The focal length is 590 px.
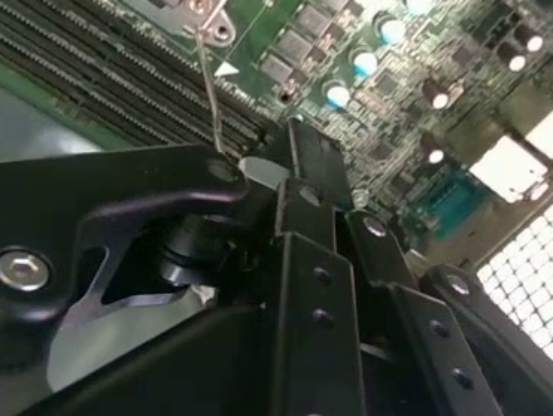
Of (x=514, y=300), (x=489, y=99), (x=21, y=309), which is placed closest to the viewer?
(x=21, y=309)

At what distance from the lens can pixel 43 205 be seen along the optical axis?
81 millimetres

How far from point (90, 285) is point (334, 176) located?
0.227 ft

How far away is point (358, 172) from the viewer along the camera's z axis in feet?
0.771

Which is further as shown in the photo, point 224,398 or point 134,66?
point 134,66

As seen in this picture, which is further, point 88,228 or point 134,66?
point 134,66

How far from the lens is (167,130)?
0.729ft

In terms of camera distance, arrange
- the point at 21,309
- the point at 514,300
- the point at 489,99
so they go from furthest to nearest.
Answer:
the point at 489,99
the point at 514,300
the point at 21,309

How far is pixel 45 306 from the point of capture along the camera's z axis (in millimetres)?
68

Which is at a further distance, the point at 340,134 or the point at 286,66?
the point at 340,134

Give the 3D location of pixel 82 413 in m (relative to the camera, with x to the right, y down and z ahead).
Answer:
(-0.020, 0.022, 0.062)

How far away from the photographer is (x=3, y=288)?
66 millimetres

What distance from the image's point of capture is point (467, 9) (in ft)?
0.664

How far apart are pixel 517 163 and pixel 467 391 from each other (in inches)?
5.41

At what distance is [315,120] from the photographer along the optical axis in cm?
22.3

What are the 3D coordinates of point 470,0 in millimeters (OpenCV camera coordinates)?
(67, -71, 200)

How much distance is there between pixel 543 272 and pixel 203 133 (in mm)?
127

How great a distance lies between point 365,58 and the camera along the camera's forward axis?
0.662 ft

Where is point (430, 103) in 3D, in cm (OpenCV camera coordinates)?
(5.5, -3.8, 21.2)

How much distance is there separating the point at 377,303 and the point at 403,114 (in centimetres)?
13.4

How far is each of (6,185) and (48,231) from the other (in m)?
0.010

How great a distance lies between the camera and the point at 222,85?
21.4 cm

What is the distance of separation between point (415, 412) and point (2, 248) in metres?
0.058
